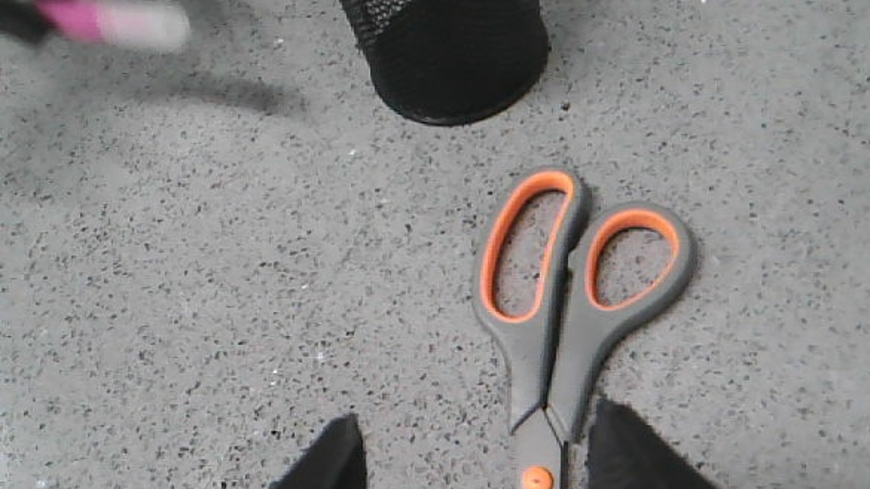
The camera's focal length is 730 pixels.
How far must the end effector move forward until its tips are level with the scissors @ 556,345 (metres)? 0.132
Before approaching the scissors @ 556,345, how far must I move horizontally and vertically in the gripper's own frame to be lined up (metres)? right: 0.028, down: 0.046
